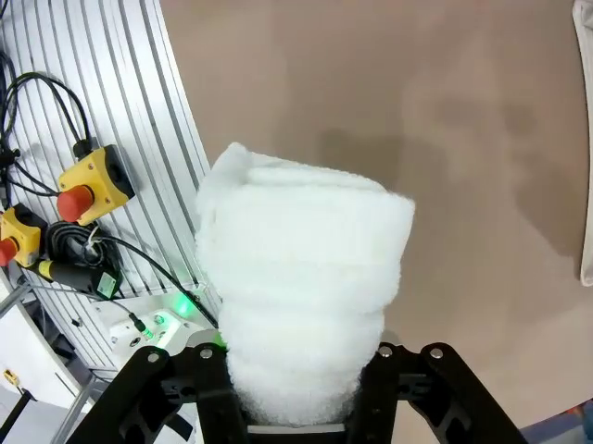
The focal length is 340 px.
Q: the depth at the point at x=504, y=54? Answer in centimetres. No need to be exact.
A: 19
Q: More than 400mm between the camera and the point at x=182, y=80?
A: no
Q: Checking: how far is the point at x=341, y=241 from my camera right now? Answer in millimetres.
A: 89
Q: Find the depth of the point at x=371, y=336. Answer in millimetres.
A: 97
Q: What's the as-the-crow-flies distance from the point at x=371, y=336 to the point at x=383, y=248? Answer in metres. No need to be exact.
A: 0.03
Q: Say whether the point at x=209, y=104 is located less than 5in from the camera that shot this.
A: no
